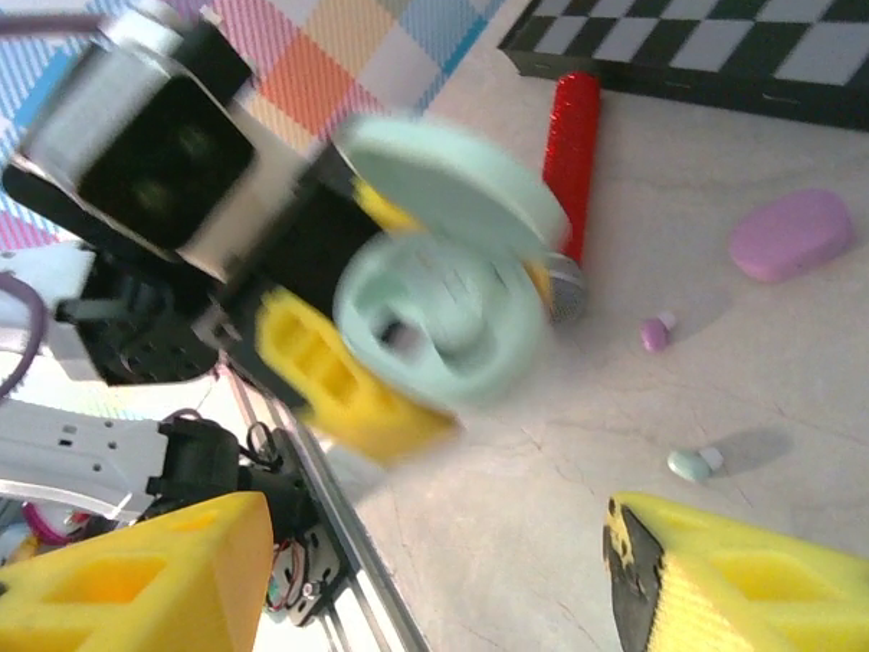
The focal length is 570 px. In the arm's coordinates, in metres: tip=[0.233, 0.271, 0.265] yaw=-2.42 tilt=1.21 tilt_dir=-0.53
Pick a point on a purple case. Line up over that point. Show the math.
Purple case: at (800, 231)
Spot straight below the gripper: (797, 647)
Gap right in the picture ≈ 0.074 m
Gap up in the picture ≈ 0.189 m
Picture right, in the arm's axes = (cos(yaw), sin(yaw)) = (cos(-2.42), sin(-2.42)) = (-0.751, -0.661)
Picture up, in the arm's axes = (-sin(yaw), cos(yaw)) = (0.661, -0.751)
Move = gap right * picture right + gap up * picture up = 0.074 * (-0.751, -0.661) + 0.189 * (0.661, -0.751) = (0.069, -0.191) m
New position = tip + move = (0.233, 0.271) + (0.069, -0.191) = (0.302, 0.080) m
Distance to move = sqrt(0.069^2 + (-0.191)^2) = 0.203 m
Lined up already (within 0.02 m)? 0.203 >= 0.02, so no
